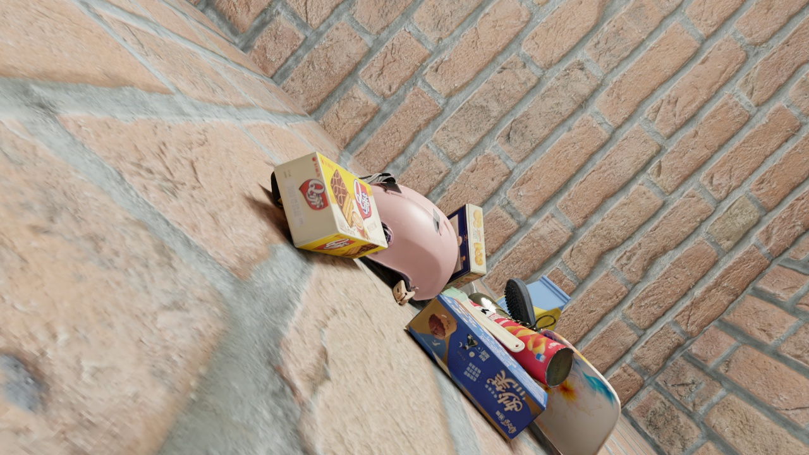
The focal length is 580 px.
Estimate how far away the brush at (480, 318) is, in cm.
97.0
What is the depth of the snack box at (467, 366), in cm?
83.7
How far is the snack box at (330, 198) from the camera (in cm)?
80.8
